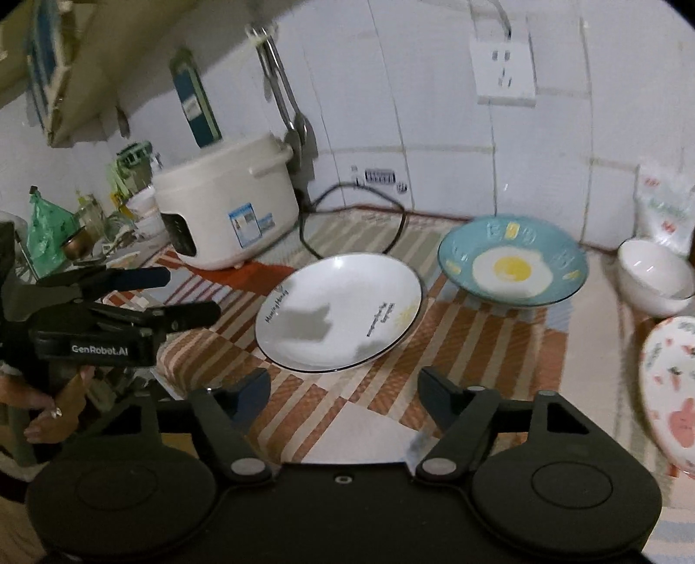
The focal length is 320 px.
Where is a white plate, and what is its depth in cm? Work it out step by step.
Pixel: (341, 310)
Opposite edges: (259, 345), (418, 280)
Size in pixels = √((418 - 259)² + (345 - 280)²) = 172 px
Real size ≈ 20.0 cm
Depth = focal length × real size / size in pixels = 320 × 20.0 / 172 = 37.2 cm
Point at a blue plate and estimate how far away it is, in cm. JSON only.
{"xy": [517, 261], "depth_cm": 38.8}
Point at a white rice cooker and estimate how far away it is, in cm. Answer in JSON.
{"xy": [225, 204], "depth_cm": 48.7}
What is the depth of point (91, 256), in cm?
118.2
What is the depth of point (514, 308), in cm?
33.5
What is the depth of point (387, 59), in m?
0.394
